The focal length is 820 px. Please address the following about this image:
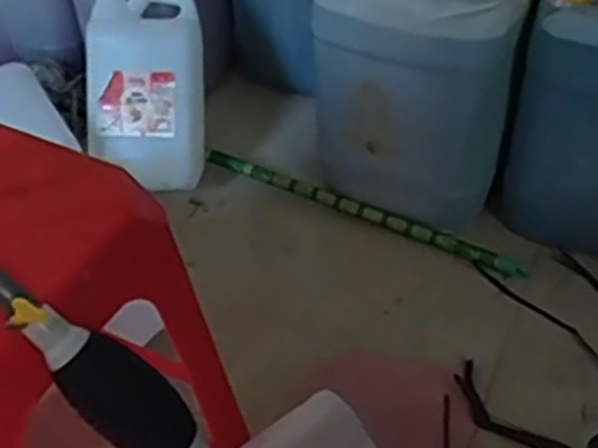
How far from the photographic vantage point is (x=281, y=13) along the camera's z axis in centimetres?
144.3

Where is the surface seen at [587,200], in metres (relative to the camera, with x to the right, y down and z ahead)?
(0.425, -0.034, 1.210)

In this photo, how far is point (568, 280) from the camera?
1.21 m

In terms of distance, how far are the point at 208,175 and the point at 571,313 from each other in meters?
0.61

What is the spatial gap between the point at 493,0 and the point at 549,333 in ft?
1.50

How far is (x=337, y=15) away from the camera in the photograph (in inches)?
42.40

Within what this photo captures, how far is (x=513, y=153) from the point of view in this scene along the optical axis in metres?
1.19

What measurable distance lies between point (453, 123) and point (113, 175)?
1.932 ft

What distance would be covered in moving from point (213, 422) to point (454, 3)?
1.885 ft

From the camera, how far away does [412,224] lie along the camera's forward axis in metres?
1.28

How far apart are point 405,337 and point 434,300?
2.84 inches

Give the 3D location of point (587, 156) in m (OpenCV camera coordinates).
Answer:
(0.405, -0.095, 1.152)

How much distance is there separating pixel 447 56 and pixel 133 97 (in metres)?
0.52

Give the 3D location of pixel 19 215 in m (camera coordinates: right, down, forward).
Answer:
(-0.220, -0.007, 0.648)

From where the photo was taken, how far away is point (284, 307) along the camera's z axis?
121.4 cm

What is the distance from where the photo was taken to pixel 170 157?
1.32 m

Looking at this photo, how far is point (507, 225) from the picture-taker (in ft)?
4.21

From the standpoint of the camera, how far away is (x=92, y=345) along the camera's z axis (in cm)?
57.7
